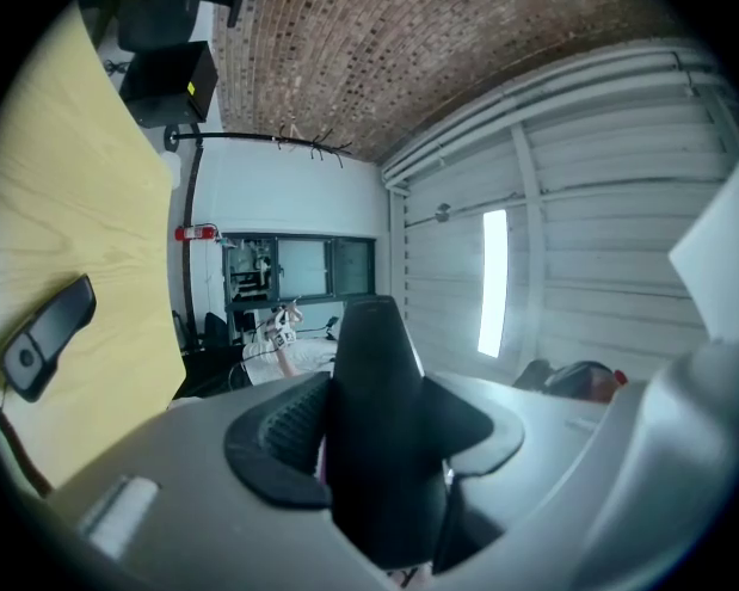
For the point at (503,232) versus the point at (430,222), closer to the camera is the point at (503,232).
Between the point at (257,159) and the point at (423,356), the one lying at greater depth is the point at (423,356).
A string stretched from the point at (503,232) to the point at (423,356) would measure 1.98 meters.
Measured in 3D, the distance from the point at (430,222) to the point at (342,196) is 1.27 meters.
